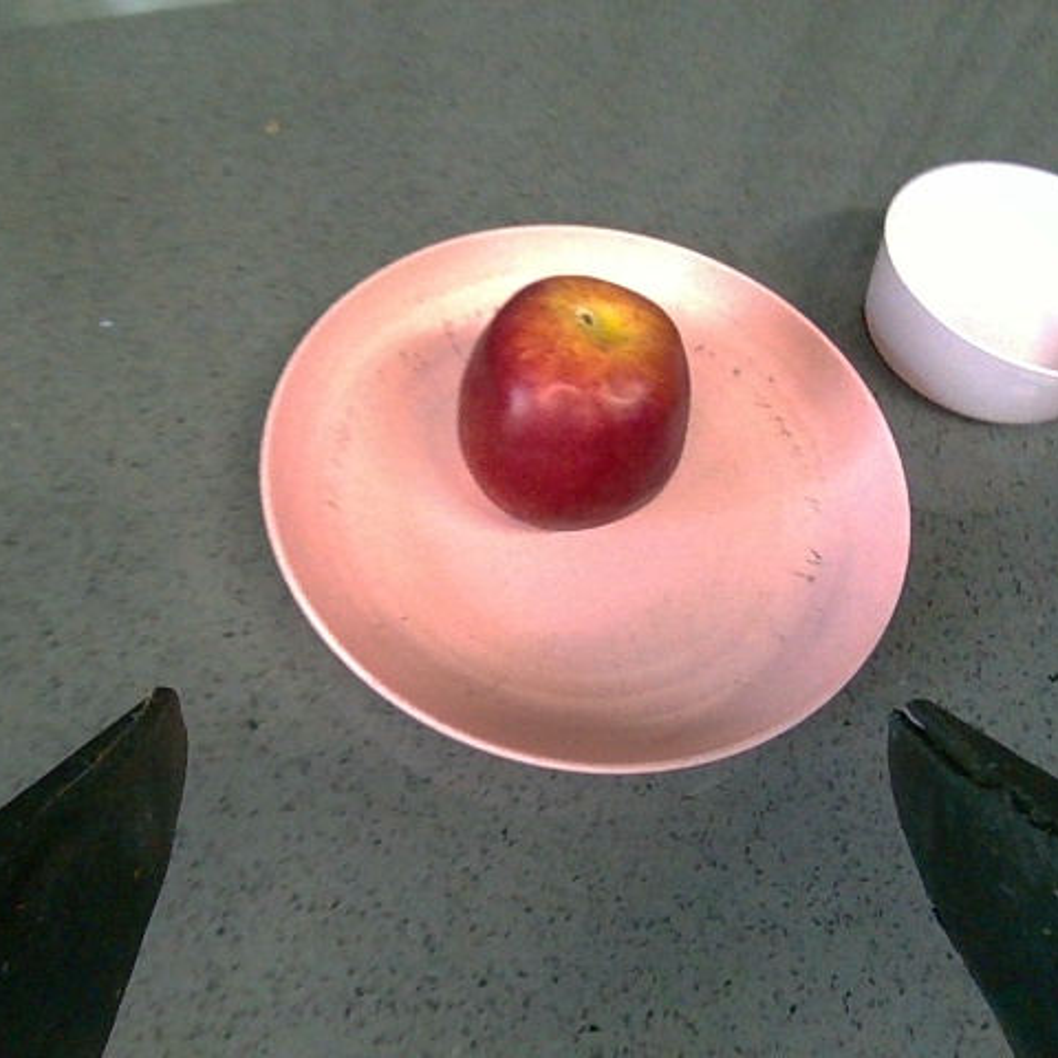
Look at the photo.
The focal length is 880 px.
**Question:** From this vantage point, how far off is the plate, in centimetres?
**Answer:** 30.3 centimetres.

**Question:** Hey, how wide's the plate, in centimetres?
**Answer:** 22.0 centimetres.

